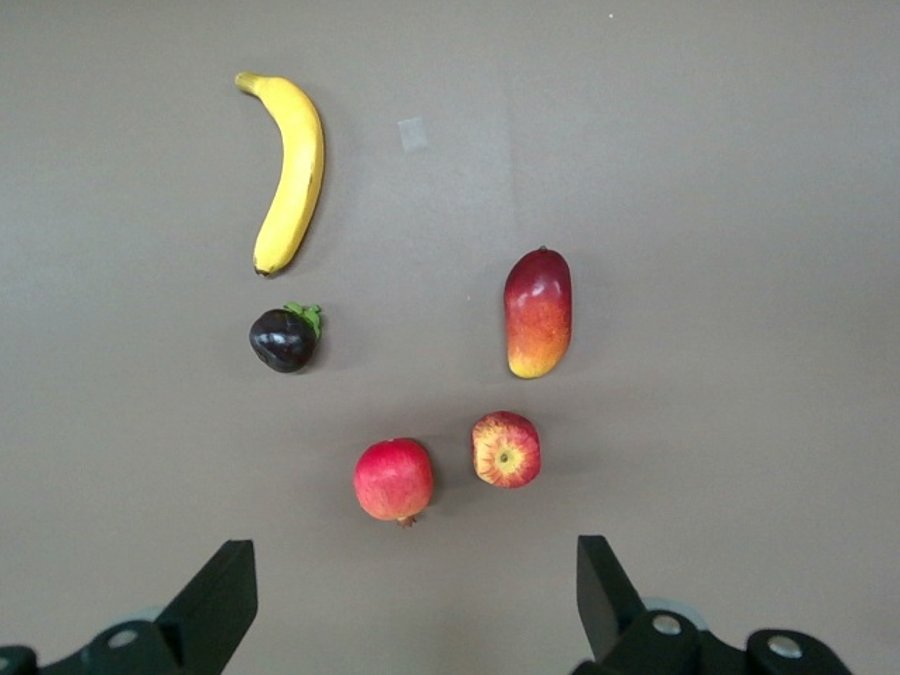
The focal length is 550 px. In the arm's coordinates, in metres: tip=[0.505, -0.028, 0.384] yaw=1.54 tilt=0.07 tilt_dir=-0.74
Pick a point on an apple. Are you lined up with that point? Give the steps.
Apple: at (506, 450)
Spot straight below the gripper: (461, 351)
Gap right in the picture ≈ 0.042 m
Gap up in the picture ≈ -0.083 m
Picture right, in the arm's axes = (cos(yaw), sin(yaw)) = (cos(1.54), sin(1.54)) = (0.031, 1.000)
Picture up, in the arm's axes = (-sin(yaw), cos(yaw)) = (-1.000, 0.031)
Move = gap right × picture right + gap up × picture up = 0.042 × (0.031, 1.000) + (-0.083) × (-1.000, 0.031) = (0.084, 0.039) m
Goal = tip + move = (0.505, -0.028) + (0.084, 0.039) = (0.589, 0.011) m
Length of the move = √(0.084² + 0.039²) = 0.093 m
Lined up (within 0.02 m)? 0.093 ≥ 0.02, so no
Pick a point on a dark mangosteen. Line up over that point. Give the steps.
Dark mangosteen: at (284, 339)
Spot straight below the gripper: (461, 351)
Gap right in the picture ≈ -0.162 m
Gap up in the picture ≈ 0.021 m
Picture right, in the arm's axes = (cos(yaw), sin(yaw)) = (cos(1.54), sin(1.54)) = (0.031, 1.000)
Picture up, in the arm's axes = (-sin(yaw), cos(yaw)) = (-1.000, 0.031)
Move = gap right × picture right + gap up × picture up = -0.162 × (0.031, 1.000) + 0.021 × (-1.000, 0.031) = (-0.026, -0.161) m
Goal = tip + move = (0.505, -0.028) + (-0.026, -0.161) = (0.479, -0.189) m
Length of the move = √((-0.026)² + (-0.161)²) = 0.163 m
Lined up already (within 0.02 m)? 0.163 ≥ 0.02, so no
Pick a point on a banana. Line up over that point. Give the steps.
Banana: at (288, 169)
Spot straight below the gripper: (461, 351)
Gap right in the picture ≈ -0.153 m
Gap up in the picture ≈ 0.175 m
Picture right, in the arm's axes = (cos(yaw), sin(yaw)) = (cos(1.54), sin(1.54)) = (0.031, 1.000)
Picture up, in the arm's axes = (-sin(yaw), cos(yaw)) = (-1.000, 0.031)
Move = gap right × picture right + gap up × picture up = -0.153 × (0.031, 1.000) + 0.175 × (-1.000, 0.031) = (-0.180, -0.148) m
Goal = tip + move = (0.505, -0.028) + (-0.180, -0.148) = (0.325, -0.176) m
Length of the move = √((-0.180)² + (-0.148)²) = 0.233 m
Lined up already (within 0.02 m)? 0.233 ≥ 0.02, so no
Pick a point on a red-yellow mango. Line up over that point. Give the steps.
Red-yellow mango: at (537, 314)
Spot straight below the gripper: (461, 351)
Gap right in the picture ≈ 0.071 m
Gap up in the picture ≈ 0.041 m
Picture right, in the arm's axes = (cos(yaw), sin(yaw)) = (cos(1.54), sin(1.54)) = (0.031, 1.000)
Picture up, in the arm's axes = (-sin(yaw), cos(yaw)) = (-1.000, 0.031)
Move = gap right × picture right + gap up × picture up = 0.071 × (0.031, 1.000) + 0.041 × (-1.000, 0.031) = (-0.039, 0.072) m
Goal = tip + move = (0.505, -0.028) + (-0.039, 0.072) = (0.466, 0.044) m
Length of the move = √((-0.039)² + 0.072²) = 0.082 m
Lined up already (within 0.02 m)? 0.082 ≥ 0.02, so no
